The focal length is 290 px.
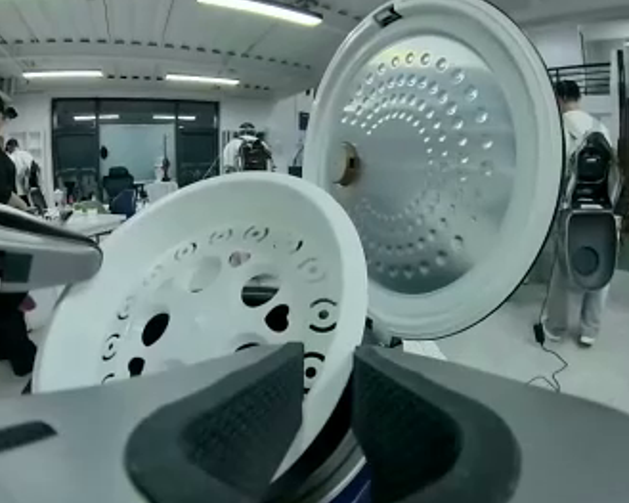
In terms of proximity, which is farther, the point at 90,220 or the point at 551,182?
the point at 90,220

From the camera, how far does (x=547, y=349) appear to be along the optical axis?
4.909 feet

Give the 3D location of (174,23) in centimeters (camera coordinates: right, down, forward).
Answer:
(-174.0, -265.9, 263.7)

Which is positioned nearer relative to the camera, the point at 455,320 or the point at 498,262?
the point at 498,262

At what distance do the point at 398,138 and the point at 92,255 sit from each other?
24.6 cm

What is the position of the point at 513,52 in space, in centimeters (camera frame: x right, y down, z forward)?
(10.1, -9.8, 10.5)

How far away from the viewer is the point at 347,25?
267.8 centimetres

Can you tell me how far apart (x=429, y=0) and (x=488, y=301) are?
0.195 m

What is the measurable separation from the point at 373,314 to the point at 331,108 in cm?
20.8

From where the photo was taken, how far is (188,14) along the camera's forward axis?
2.462 m

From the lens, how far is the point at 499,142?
13.3 cm

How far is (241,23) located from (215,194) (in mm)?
3848

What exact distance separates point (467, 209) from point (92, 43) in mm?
4898

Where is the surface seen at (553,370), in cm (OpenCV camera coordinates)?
(133.7, 72.8, 132.3)

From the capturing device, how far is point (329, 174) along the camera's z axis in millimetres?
291

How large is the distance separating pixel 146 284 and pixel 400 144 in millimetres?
226

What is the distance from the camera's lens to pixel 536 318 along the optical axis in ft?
5.959

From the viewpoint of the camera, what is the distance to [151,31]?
2.749 meters

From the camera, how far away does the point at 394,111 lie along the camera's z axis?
205mm

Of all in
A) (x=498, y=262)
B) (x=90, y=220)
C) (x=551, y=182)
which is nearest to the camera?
(x=551, y=182)

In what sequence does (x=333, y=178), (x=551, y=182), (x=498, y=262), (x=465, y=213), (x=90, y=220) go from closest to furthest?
(x=551, y=182) → (x=498, y=262) → (x=465, y=213) → (x=333, y=178) → (x=90, y=220)

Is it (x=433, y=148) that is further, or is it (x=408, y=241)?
(x=408, y=241)

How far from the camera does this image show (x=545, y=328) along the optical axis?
1681 millimetres
